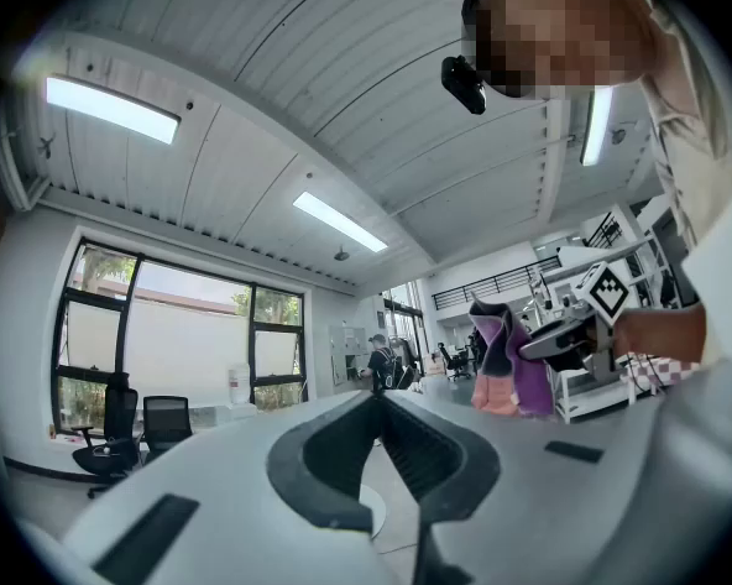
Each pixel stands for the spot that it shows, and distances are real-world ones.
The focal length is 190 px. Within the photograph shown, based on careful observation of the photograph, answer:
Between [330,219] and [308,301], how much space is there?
202.7 cm

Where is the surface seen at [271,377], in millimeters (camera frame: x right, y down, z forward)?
(-1497, 1334, 2607)

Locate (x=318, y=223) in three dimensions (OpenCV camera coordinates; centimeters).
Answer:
(-60.8, -88.2, 226.5)

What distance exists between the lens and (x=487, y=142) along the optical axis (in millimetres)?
1288

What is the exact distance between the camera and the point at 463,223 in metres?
2.462

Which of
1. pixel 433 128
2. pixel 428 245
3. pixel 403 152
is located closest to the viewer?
pixel 433 128

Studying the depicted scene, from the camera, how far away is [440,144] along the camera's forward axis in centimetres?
136.2

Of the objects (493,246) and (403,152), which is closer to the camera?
(403,152)

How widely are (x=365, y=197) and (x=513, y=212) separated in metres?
2.270

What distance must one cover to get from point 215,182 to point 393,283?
320.9cm

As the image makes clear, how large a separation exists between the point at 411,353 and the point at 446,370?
6.086 feet

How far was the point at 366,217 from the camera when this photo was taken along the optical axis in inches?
88.49

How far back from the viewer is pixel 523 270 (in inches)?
230.39

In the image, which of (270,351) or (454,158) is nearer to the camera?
(454,158)

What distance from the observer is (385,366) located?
7.974ft

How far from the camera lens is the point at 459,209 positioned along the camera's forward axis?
7.216 ft

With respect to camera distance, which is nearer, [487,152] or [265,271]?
[487,152]

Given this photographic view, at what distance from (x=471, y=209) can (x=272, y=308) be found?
345.6 cm

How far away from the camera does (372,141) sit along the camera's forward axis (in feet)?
4.429

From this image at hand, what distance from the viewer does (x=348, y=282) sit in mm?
4141

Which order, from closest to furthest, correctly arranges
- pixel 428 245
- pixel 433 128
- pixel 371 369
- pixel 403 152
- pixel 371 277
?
1. pixel 433 128
2. pixel 403 152
3. pixel 371 369
4. pixel 428 245
5. pixel 371 277

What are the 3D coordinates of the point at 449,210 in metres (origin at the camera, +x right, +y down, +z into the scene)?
(1.092, -1.087, 2.217)

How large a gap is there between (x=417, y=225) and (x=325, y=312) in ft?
7.412
